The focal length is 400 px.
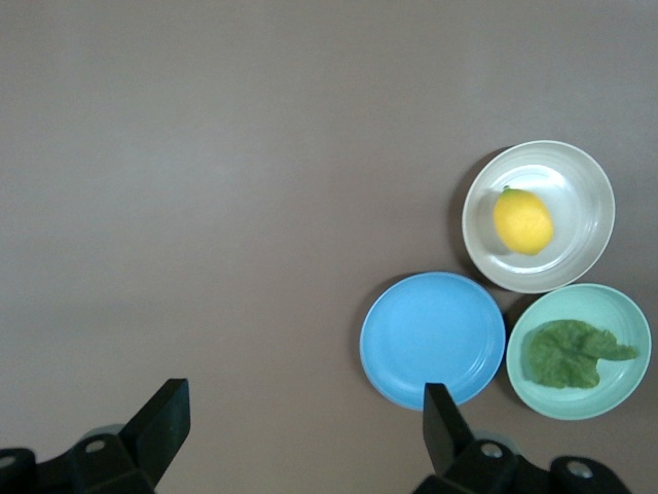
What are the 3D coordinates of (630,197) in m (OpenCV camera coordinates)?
(0.402, -0.073, 0.532)

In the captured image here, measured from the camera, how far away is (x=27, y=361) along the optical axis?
57.4cm

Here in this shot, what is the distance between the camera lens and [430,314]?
21.74 inches

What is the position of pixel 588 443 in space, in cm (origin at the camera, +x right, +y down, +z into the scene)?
(38.4, 28.7, 59.1)

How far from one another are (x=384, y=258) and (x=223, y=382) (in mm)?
293

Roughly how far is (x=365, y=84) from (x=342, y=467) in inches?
21.63

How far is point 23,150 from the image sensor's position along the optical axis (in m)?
0.524

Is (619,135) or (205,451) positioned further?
(205,451)

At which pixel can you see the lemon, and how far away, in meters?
(523, 220), 0.476 meters

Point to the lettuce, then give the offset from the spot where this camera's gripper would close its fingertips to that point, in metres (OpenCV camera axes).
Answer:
[568, 354], offset (0.344, 0.084, 0.395)

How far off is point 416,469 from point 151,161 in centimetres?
58.7

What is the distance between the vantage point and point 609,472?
96 mm

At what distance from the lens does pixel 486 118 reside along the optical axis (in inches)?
20.33

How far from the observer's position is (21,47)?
0.504 meters

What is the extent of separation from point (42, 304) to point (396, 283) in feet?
1.632

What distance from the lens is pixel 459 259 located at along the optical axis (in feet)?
1.797

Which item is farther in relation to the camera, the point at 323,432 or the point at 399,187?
the point at 323,432

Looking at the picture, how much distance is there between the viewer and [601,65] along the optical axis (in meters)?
0.505

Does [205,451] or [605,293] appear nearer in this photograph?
[605,293]
